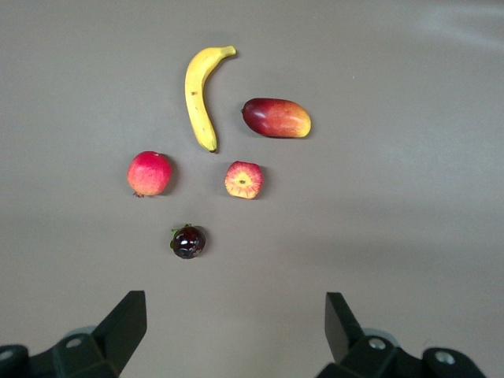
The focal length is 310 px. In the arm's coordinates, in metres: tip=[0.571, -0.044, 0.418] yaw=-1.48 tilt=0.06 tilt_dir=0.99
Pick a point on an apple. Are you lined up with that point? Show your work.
Apple: pixel (244, 179)
Where the gripper would land: (260, 213)
Error right in the image ≈ -0.023 m
Error up in the image ≈ 0.066 m
Image right, in the arm's axes = (cos(yaw), sin(yaw)) = (cos(-1.48), sin(-1.48)) = (0.091, -0.996)
Image up, in the arm's axes = (-sin(yaw), cos(yaw)) = (0.996, 0.091)
Move = error right * image right + error up * image up = -0.023 * (0.091, -0.996) + 0.066 * (0.996, 0.091) = (0.064, 0.029) m
Target = tip + move = (0.571, -0.044) + (0.064, 0.029) = (0.635, -0.015) m
Distance to move = sqrt(0.064^2 + 0.029^2) = 0.070 m
Lined up (within 0.02 m)? 0.070 >= 0.02, so no
